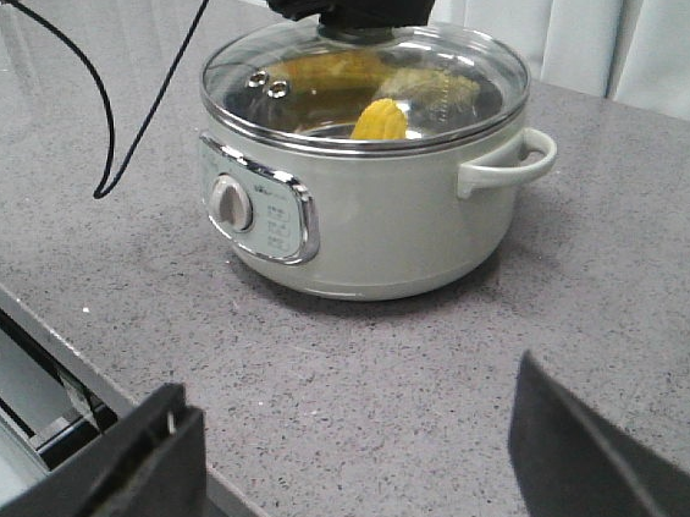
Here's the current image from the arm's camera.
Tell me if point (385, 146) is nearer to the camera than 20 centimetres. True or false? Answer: false
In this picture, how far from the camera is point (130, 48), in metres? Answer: 0.881 metres
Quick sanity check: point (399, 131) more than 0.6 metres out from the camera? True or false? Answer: false
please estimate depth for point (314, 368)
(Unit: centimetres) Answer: 40.2 centimetres
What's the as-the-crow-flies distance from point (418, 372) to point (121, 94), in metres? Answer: 0.558 metres
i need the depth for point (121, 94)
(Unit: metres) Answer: 0.753 metres
